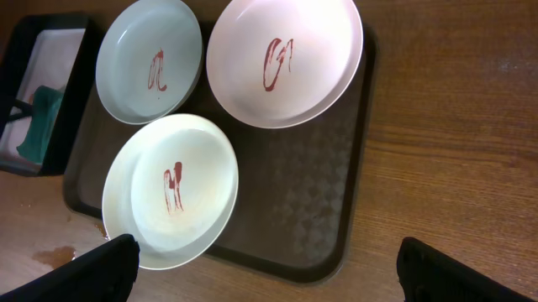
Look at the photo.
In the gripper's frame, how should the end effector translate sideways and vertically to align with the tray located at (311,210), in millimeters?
47 millimeters right, 110 millimeters down.
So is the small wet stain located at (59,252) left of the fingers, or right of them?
Left.
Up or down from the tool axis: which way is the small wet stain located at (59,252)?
Down.
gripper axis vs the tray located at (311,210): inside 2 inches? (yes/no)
No.
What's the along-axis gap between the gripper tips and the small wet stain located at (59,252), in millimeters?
Approx. 221 millimeters.
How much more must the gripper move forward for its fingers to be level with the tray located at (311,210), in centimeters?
Approx. 16.8 centimeters.
